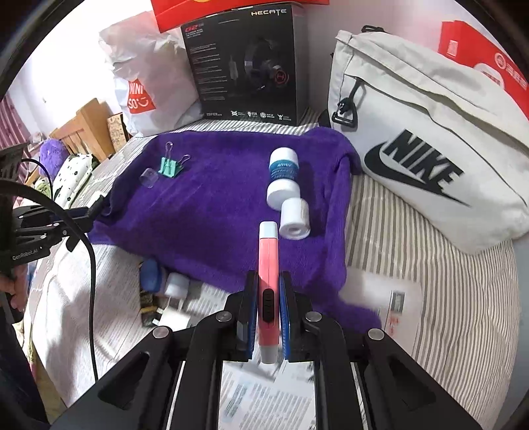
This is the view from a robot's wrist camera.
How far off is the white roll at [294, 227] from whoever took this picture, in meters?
0.194
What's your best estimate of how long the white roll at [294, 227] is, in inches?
1.7
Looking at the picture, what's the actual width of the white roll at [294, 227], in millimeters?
27
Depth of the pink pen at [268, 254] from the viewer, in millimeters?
121
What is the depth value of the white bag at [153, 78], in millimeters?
255
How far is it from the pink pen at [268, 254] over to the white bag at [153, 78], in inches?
15.1
